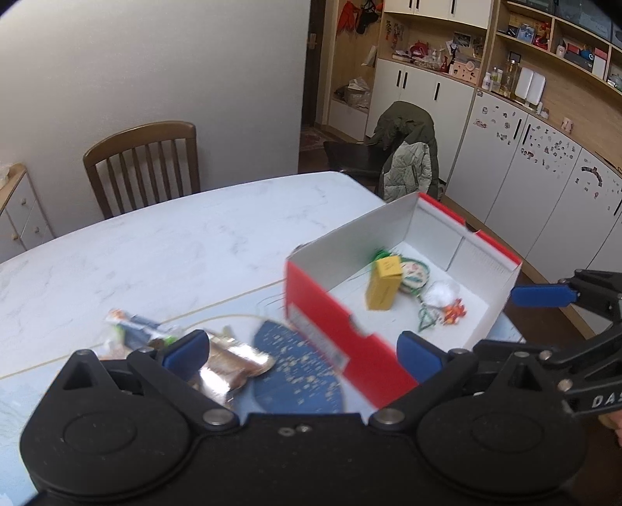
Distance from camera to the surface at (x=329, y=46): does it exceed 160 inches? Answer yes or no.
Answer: No.
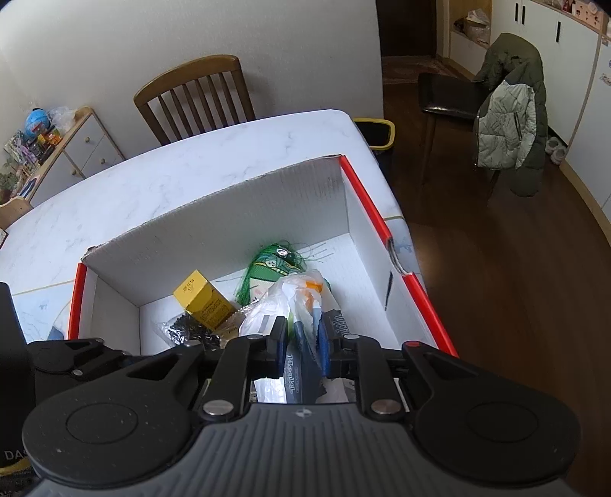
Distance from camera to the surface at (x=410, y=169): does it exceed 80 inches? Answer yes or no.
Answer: No.
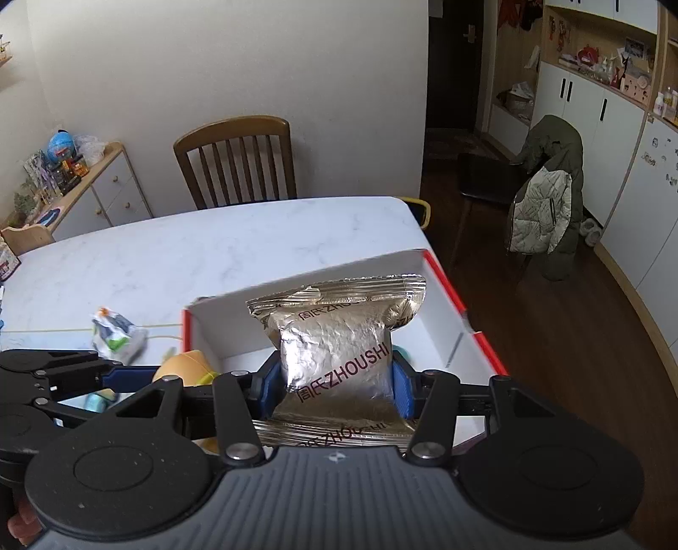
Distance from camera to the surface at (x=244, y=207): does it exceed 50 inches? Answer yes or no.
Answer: No.
